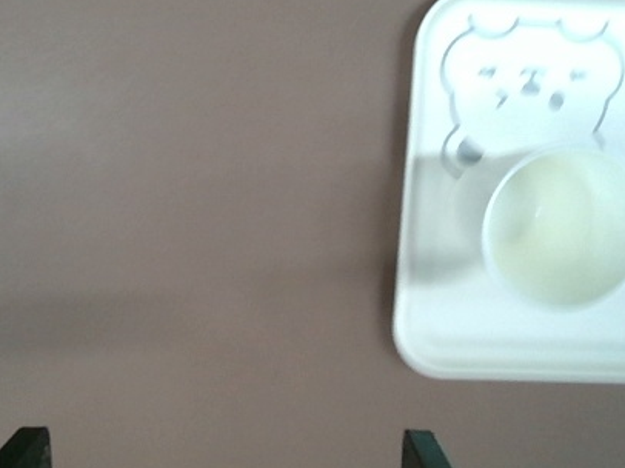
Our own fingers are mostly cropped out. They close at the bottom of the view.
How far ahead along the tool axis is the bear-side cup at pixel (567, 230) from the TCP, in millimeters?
190 mm.

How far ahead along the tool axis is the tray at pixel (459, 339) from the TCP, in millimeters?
195 mm.

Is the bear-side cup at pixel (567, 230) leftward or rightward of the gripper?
Right.

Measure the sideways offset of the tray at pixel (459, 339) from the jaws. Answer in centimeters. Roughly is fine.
13 cm to the right.

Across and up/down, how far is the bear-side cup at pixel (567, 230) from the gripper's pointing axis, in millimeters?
188 mm to the right, 49 mm up.

